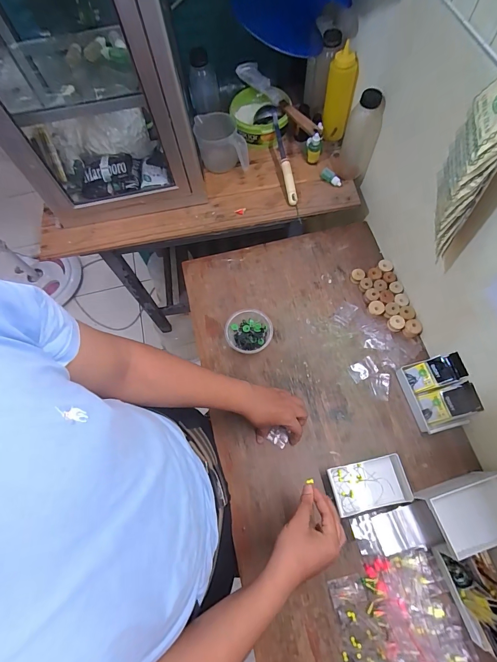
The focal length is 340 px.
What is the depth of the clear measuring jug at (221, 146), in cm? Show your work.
Edges: (220, 112), (220, 173)
True size ≈ 15.2 cm
Size in the image = 173 - 112 = 61 px
Depth = focal length * true size / size in the image = 340 * 15.2 / 61 = 84.7 cm
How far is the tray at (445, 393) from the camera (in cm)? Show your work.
Edges: (426, 359), (455, 427)
True size ≈ 14.6 cm
Size in the image = sqrt((455 - 426)^2 + (427 - 359)^2) = 74 px
Depth = focal length * true size / size in the image = 340 * 14.6 / 74 = 67.1 cm
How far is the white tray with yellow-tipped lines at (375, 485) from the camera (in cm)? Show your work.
Edges: (333, 495), (407, 477)
True size ≈ 14.3 cm
Size in the image = sqrt((407 - 333)^2 + (495 - 477)^2) = 76 px
Depth = focal length * true size / size in the image = 340 * 14.3 / 76 = 64.0 cm
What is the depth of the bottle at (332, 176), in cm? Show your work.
Edges: (321, 171), (341, 184)
True size ≈ 6.0 cm
Size in the image = sqrt((341 - 321)^2 + (184 - 171)^2) = 24 px
Depth = focal length * true size / size in the image = 340 * 6.0 / 24 = 85.0 cm
